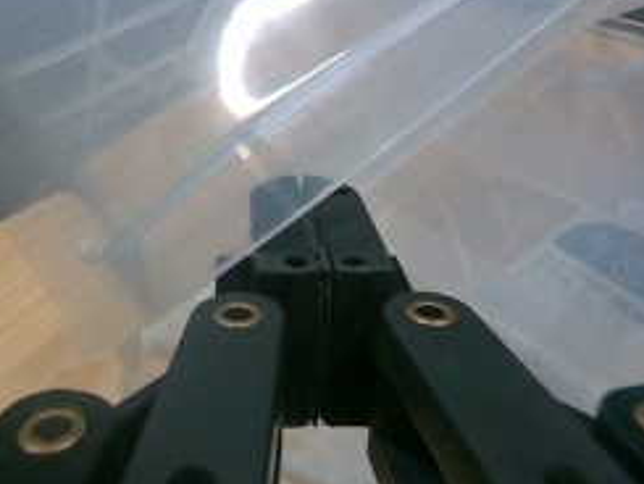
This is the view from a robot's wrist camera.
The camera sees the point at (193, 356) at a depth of 7.0 centimeters.
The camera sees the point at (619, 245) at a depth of 33.6 centimeters.
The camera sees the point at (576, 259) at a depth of 33.1 centimeters.
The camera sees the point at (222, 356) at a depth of 7.0 centimeters.
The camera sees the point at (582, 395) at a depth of 27.7 centimeters.
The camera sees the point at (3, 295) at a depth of 37.6 centimeters.
